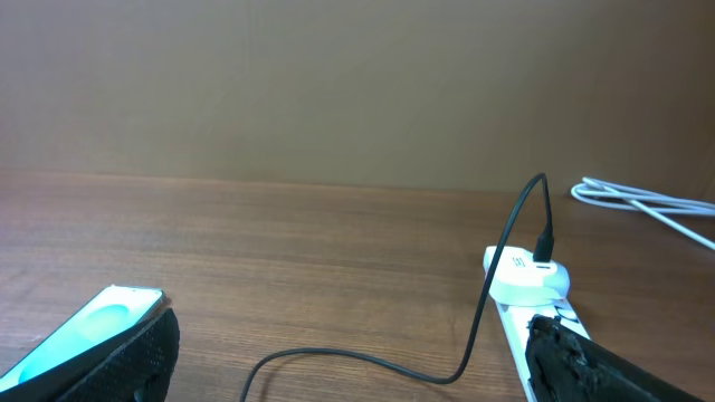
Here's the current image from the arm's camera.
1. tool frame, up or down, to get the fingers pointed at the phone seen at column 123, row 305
down
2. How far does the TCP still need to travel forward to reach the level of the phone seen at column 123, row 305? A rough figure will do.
0.20 meters
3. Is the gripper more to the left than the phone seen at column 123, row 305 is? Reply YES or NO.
NO
